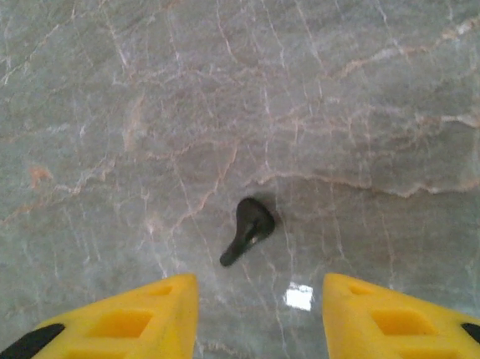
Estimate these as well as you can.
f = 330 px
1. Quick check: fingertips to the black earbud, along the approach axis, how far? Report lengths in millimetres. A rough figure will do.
About 28 mm
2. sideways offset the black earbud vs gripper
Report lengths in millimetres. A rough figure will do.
Left: 1 mm
